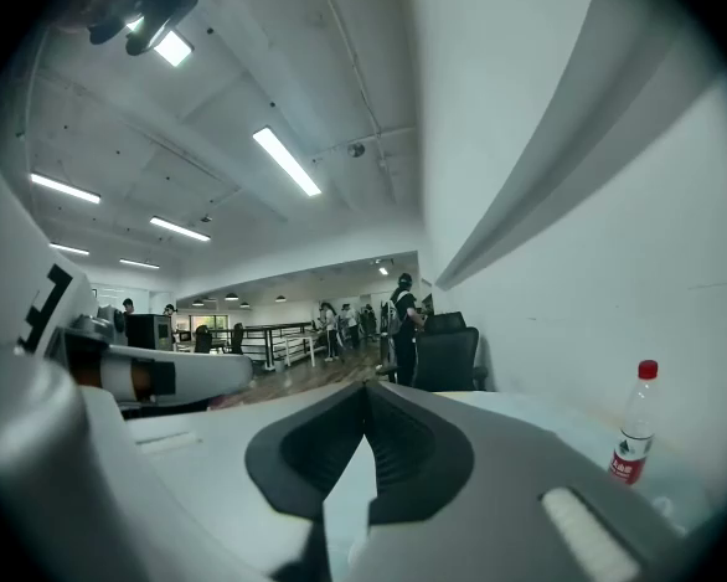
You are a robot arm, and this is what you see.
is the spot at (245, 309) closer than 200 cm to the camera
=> No.
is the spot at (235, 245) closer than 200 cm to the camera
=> No.
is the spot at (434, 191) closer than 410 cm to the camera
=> Yes.
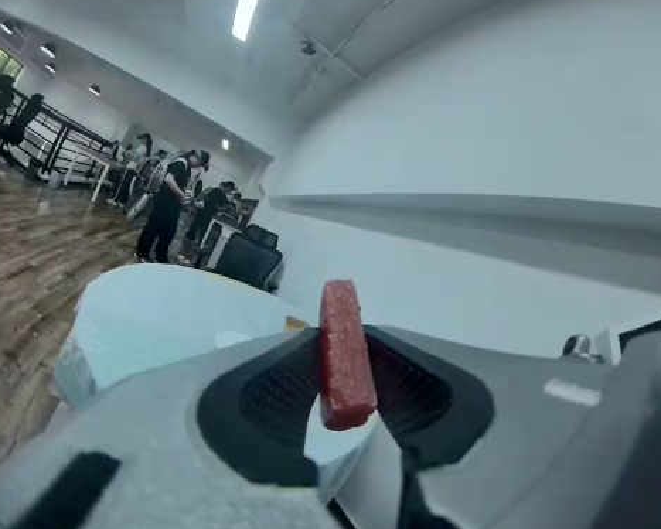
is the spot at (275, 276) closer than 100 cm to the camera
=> No.
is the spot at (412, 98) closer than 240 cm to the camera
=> Yes.
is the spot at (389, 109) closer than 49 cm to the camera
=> No.
